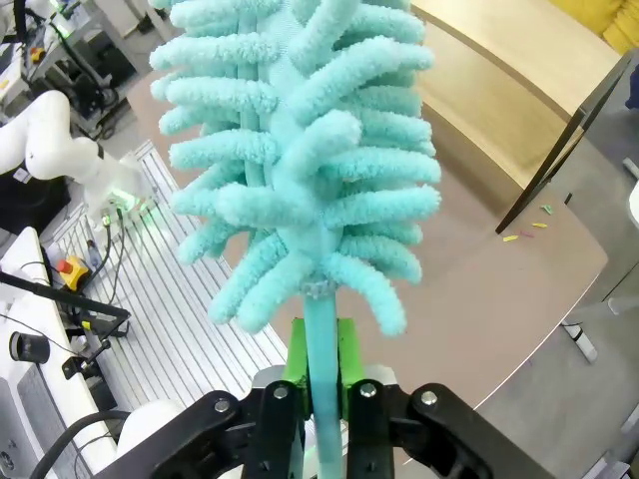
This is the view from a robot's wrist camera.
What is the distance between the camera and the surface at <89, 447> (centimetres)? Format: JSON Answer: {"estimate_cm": 66.5}
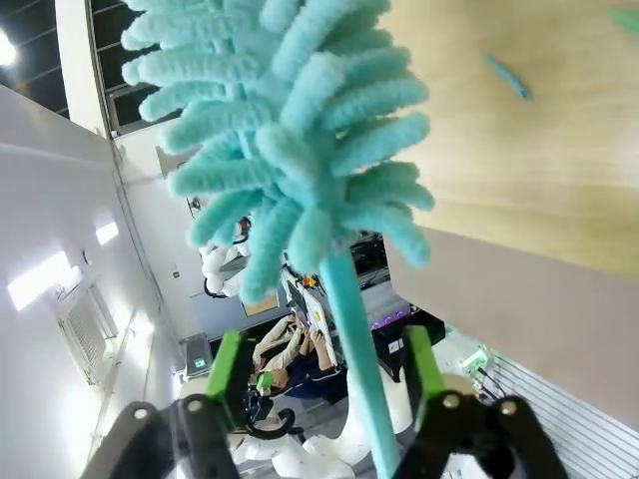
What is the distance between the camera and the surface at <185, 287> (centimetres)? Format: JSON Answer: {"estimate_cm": 606.9}
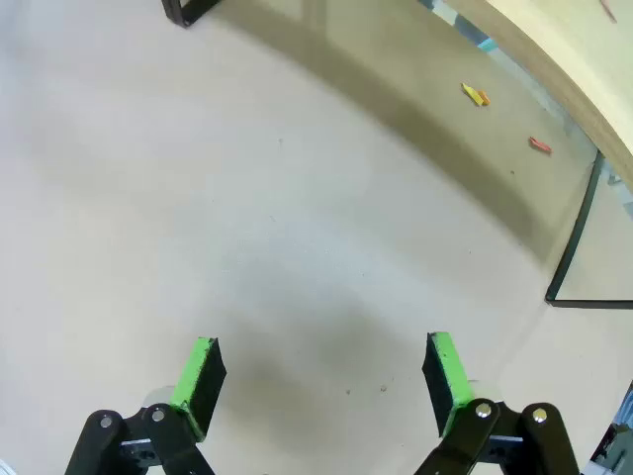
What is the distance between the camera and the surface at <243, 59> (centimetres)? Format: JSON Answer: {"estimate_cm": 25.2}
